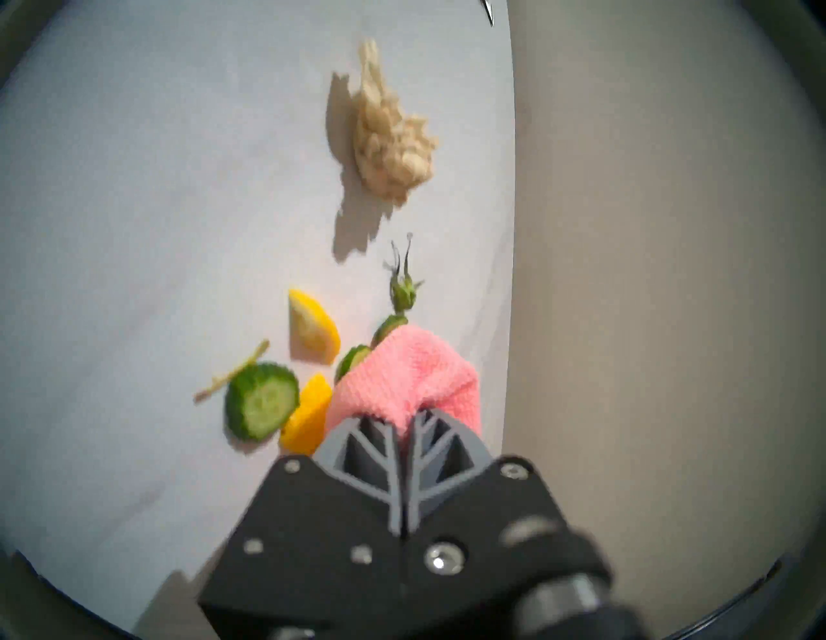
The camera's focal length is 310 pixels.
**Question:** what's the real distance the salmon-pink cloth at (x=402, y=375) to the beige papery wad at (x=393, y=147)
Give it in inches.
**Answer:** 3.8 inches.

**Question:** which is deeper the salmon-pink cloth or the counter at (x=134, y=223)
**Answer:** The salmon-pink cloth.

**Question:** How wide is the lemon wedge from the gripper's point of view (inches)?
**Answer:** 0.6 inches.

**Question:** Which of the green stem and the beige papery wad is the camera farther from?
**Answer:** The green stem.

